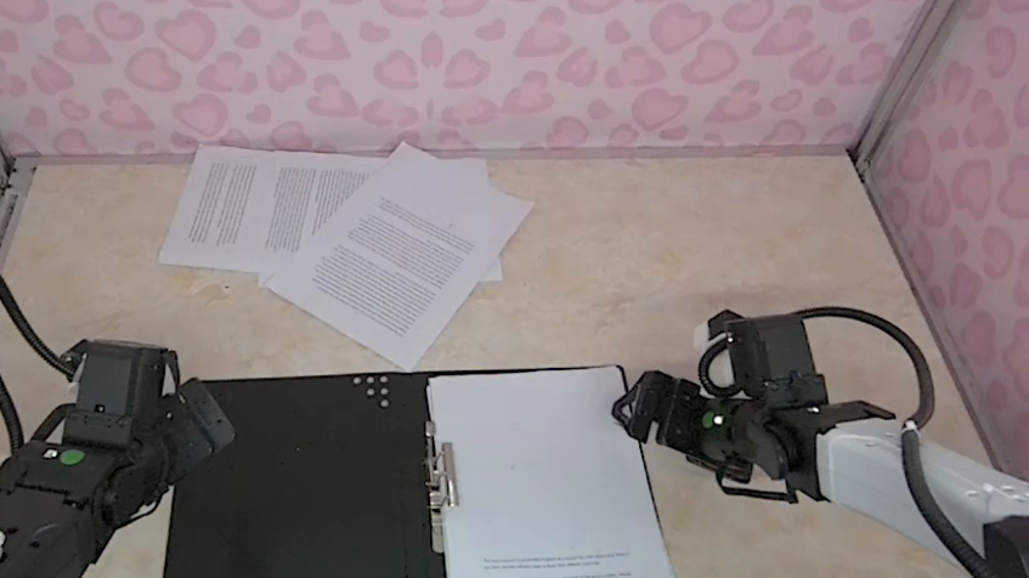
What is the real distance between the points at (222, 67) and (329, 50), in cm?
14.0
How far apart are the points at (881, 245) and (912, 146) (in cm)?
14.5
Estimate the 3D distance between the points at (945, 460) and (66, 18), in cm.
99.2
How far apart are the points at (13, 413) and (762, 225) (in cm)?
91.7
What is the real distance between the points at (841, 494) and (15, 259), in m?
0.94
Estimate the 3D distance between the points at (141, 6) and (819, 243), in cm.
88.6
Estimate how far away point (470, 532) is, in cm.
89.5
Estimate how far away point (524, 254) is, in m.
1.13
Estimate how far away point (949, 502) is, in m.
0.53
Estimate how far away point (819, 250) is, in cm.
113.8
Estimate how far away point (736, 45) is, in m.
1.14
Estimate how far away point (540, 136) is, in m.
1.25
